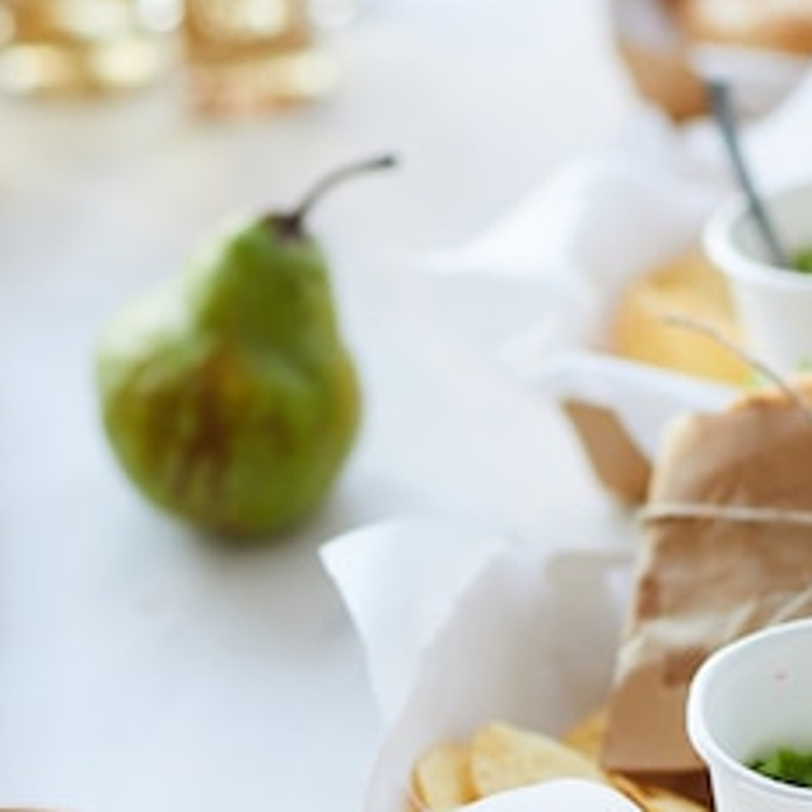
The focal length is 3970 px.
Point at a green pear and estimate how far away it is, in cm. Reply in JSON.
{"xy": [236, 379], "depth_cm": 118.6}
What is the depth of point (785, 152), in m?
1.288
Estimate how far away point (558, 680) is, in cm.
109.9
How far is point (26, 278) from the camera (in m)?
1.399
